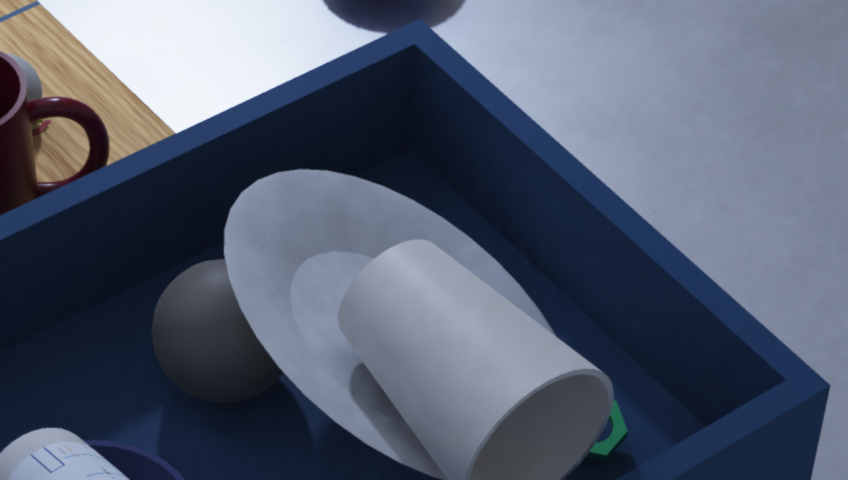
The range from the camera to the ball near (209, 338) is 3.9 ft.
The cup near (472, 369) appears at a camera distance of 3.7 ft.
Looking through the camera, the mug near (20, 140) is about 4.1 ft away.
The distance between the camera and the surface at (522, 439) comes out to 3.9 ft.
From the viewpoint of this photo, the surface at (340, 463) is 4.0 ft away.
